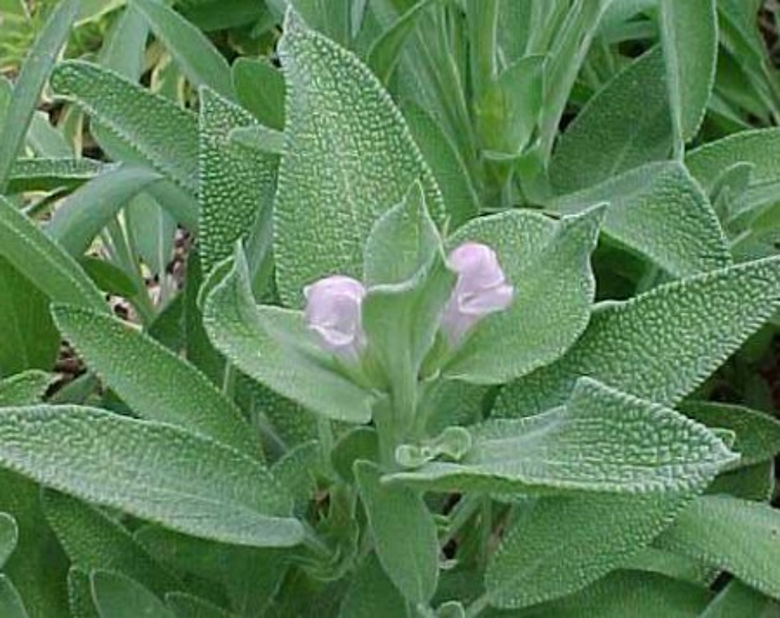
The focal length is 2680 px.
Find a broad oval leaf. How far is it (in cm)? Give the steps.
Pixel: (337, 163)
Edges: (330, 274), (337, 45)
Apparent size = √((337 - 330)² + (274 - 45)²) = 229 px
Physical size ≈ 5.0 cm
Depth = focal length · physical size / apparent size = 2680 · 5.0 / 229 = 58.5 cm
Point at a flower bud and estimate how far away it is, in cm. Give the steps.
Pixel: (474, 289)
Edges: (456, 343), (486, 244)
Apparent size = √((486 - 456)² + (343 - 244)²) = 103 px
Physical size ≈ 2.1 cm
Depth = focal length · physical size / apparent size = 2680 · 2.1 / 103 = 54.6 cm
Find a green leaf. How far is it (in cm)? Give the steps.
Pixel: (583, 450)
Edges: (385, 478), (718, 440)
Apparent size = √((718 - 385)² + (478 - 440)²) = 335 px
Physical size ≈ 6.7 cm
Depth = focal length · physical size / apparent size = 2680 · 6.7 / 335 = 53.6 cm
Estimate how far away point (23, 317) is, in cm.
68.2
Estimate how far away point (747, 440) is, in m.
0.701
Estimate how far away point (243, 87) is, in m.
0.697
